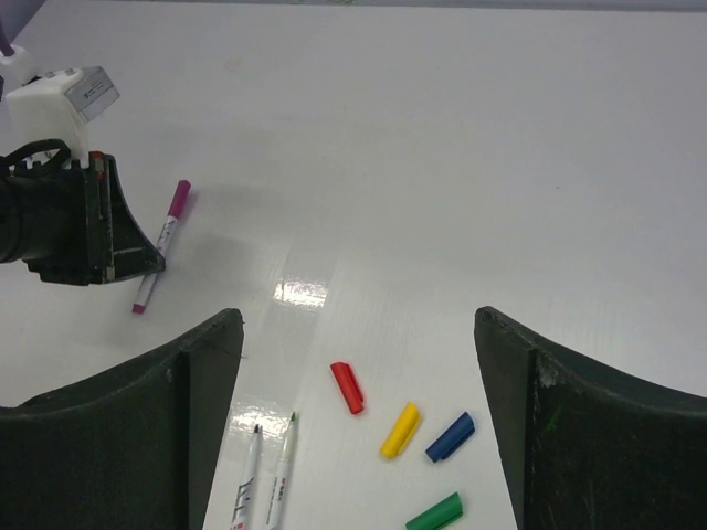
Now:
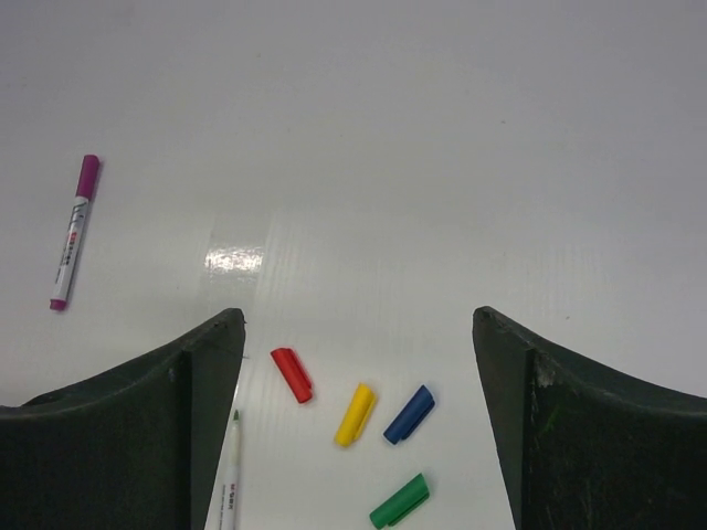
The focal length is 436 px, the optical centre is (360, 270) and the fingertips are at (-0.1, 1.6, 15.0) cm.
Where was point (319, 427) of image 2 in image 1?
[368, 438]
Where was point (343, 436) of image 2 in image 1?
[388, 449]
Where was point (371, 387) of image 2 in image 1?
[418, 407]
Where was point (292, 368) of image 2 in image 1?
[348, 381]
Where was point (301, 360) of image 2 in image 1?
[357, 375]
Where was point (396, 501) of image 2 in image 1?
[431, 515]
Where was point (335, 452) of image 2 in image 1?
[380, 462]
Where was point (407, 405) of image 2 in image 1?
[449, 428]
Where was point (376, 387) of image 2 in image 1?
[422, 408]
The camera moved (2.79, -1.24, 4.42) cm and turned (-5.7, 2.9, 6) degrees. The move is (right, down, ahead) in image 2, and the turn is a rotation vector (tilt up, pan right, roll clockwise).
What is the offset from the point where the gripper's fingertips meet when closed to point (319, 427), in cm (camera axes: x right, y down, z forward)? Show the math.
Match in image 1: (368, 438)
Lens distortion: small
With the camera's turn undone = (368, 438) rotated by (5.7, -2.9, -6) degrees = (361, 389)
Shift in x = 361 - 319 = 42 px
Pixels from centre = 361 - 360 = 1 px
Depth = (focal length * move right - pixels from centre * move ahead) / shift = (436 * 2.79 - 1 * 4.42) / 42 = (1216.44 - 4.42) / 42 = 1212.02 / 42 = 28.9 cm
Right of the camera = (x - centre x) * depth / focal length = (319 - 360) * 28.9 / 436 = -2.7 cm
Down from the camera = (y - centre y) * depth / focal length = (427 - 270) * 28.9 / 436 = 10.4 cm
Offset = (right, down, depth) - fingertips = (-2.7, 10.4, 28.9) - (-0.1, 1.6, 15.0) = (-2.6, 8.8, 13.9) cm
Would the fingertips close on that exact spot? no
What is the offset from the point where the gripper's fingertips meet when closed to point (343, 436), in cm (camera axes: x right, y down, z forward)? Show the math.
Match in image 1: (388, 449)
Lens distortion: small
With the camera's turn undone = (388, 449) rotated by (5.7, -2.9, -6) degrees = (381, 397)
Shift in y = 397 - 436 = -39 px
Pixels from centre = 397 - 270 = 127 px
Depth = (focal length * move down - pixels from centre * move ahead) / shift = (436 * (-1.24) - 127 * 4.42) / (-39) = (-540.64 - 561.34) / (-39) = -1101.98 / (-39) = 28.3 cm
Right of the camera = (x - centre x) * depth / focal length = (343 - 360) * 28.3 / 436 = -1.1 cm
Down from the camera = (y - centre y) * depth / focal length = (436 - 270) * 28.3 / 436 = 10.8 cm
Offset = (right, down, depth) - fingertips = (-1.1, 10.8, 28.3) - (-0.1, 1.6, 15.0) = (-1.0, 9.2, 13.3) cm
Would the fingertips close on that exact spot? no
